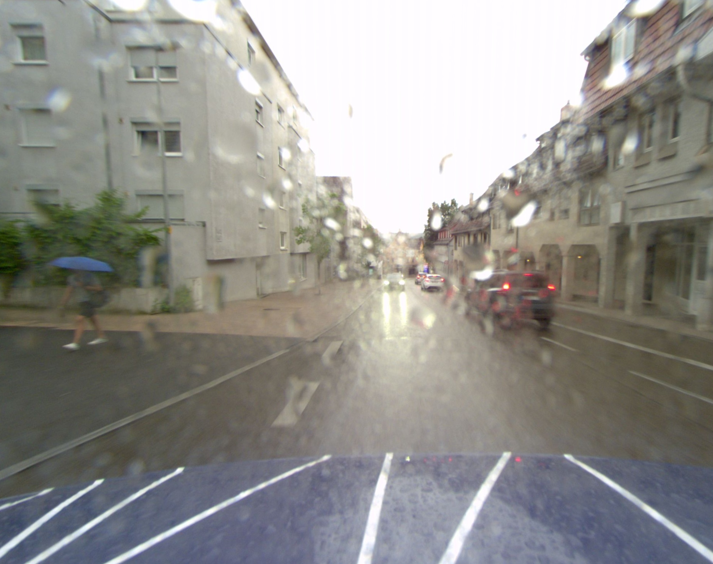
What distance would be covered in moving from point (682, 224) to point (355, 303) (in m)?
13.9

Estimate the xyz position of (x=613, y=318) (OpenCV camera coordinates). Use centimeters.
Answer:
(946, 135, 1185)

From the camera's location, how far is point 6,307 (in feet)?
37.8

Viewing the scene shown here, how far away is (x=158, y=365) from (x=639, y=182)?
46.8 ft

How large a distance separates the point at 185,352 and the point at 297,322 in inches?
169

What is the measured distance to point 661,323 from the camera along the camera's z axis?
1020 cm

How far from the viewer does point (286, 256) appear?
24.6m

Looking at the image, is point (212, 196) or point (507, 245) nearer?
point (212, 196)

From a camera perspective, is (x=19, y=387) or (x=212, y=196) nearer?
(x=19, y=387)

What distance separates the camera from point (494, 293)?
9714 mm

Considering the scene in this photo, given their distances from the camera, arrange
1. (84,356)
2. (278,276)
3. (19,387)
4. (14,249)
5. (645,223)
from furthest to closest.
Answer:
(278,276), (14,249), (645,223), (84,356), (19,387)

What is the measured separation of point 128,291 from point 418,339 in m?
8.75

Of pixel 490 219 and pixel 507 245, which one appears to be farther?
pixel 490 219

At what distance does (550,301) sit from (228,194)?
1338 centimetres

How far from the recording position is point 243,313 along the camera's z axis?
43.6ft

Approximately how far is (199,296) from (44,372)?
670 cm

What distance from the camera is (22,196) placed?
13528 mm

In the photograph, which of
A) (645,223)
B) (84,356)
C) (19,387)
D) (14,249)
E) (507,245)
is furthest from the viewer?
(507,245)

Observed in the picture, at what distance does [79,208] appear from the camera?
13.3m

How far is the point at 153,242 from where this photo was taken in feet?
37.3

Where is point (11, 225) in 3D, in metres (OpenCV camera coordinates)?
(-11.05, -1.84, 12.49)

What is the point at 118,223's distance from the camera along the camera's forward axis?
1206cm

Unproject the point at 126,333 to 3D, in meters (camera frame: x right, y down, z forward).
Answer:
(-5.64, 1.29, 9.34)
